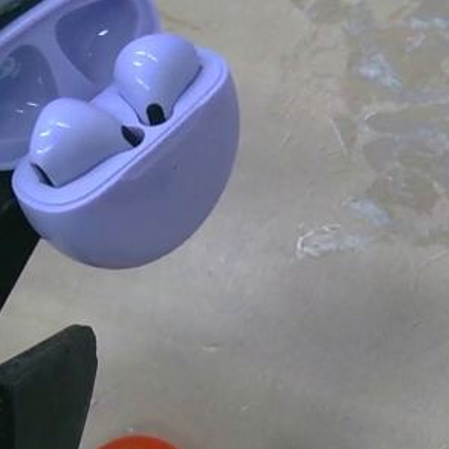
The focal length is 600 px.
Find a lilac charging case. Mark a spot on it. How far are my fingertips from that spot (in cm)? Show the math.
Where the fingertips would meet: pixel (272, 339), depth ≈ 15.0 cm
Lilac charging case: pixel (119, 217), depth ≈ 10.8 cm
Forward = object depth - fingertip depth = 10.8 - 15.0 = -4.2 cm
Right of the fingertips ≈ -2.7 cm
Down from the fingertips ≈ -2.6 cm
Distance = √(forward² + right² + down²) = √((-4.2)² + (-2.7)² + (-2.6)²) = 5.6 cm
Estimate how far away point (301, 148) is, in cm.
27.0
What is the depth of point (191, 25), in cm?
30.5
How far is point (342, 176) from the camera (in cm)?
26.2
